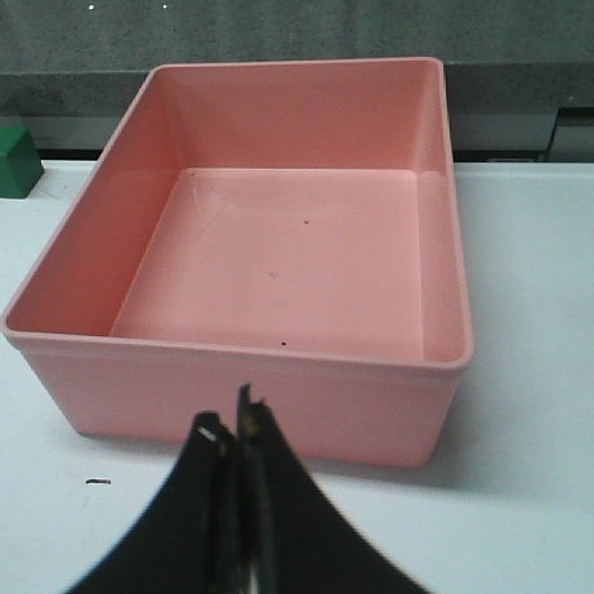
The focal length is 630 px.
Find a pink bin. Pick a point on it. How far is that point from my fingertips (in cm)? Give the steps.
Where the fingertips would meet: pixel (238, 459), depth: about 11.7 cm
Pink bin: pixel (253, 366), depth: about 31.3 cm
Forward = object depth - fingertip depth = 31.3 - 11.7 = 19.6 cm
Right of the fingertips: about 1.2 cm
Down from the fingertips: about 0.8 cm
Total distance = sqrt(forward^2 + right^2 + down^2) = sqrt(19.6^2 + 1.2^2 + 0.8^2) = 19.7 cm
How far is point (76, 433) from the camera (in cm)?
40.6
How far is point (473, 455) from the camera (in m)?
0.365
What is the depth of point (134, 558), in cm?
7.1
